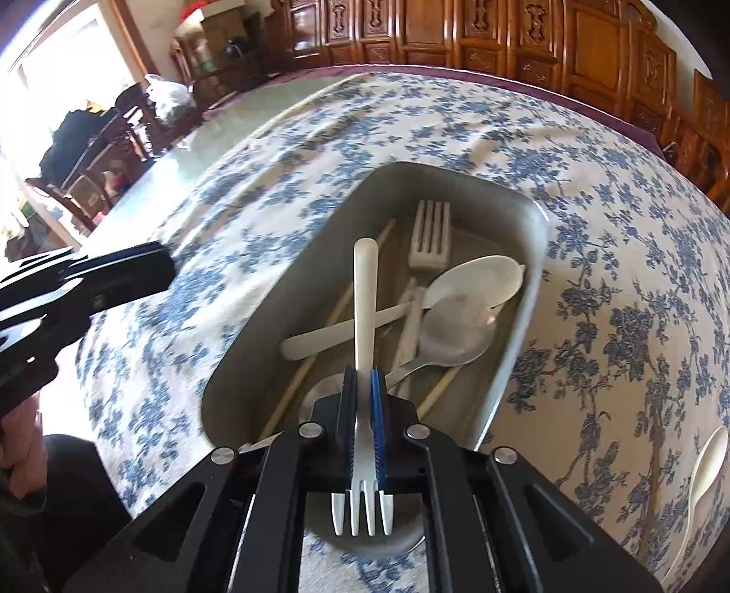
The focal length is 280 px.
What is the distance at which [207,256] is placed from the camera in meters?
0.251

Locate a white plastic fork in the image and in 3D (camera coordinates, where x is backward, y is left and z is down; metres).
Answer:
(365, 296), at (-0.133, -0.001, -0.005)

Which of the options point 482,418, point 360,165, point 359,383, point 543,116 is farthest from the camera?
point 543,116

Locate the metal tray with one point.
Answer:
[519,338]

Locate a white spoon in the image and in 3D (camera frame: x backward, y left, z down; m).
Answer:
[478, 278], at (-0.164, -0.072, -0.018)

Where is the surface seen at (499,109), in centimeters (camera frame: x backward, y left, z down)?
(-31.6, -21.2, -30.8)

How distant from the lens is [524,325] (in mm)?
114

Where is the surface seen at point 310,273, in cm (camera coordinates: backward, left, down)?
(-16.3, 3.1, -2.0)

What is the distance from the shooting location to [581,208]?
0.198 m

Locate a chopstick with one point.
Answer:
(655,456)

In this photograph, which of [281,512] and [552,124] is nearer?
[281,512]

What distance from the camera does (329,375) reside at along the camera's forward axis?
0.169 metres

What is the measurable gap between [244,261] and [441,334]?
0.590 ft

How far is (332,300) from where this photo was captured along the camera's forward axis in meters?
0.190

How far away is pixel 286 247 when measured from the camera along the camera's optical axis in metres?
0.232

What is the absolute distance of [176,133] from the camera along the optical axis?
1111mm

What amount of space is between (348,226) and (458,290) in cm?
8.1

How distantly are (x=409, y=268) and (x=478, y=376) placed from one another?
0.087 metres

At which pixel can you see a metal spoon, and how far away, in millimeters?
[456, 338], 153 millimeters

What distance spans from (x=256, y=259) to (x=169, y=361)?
4.71 inches

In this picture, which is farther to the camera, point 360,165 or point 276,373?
point 360,165

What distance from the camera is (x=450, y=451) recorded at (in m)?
0.070
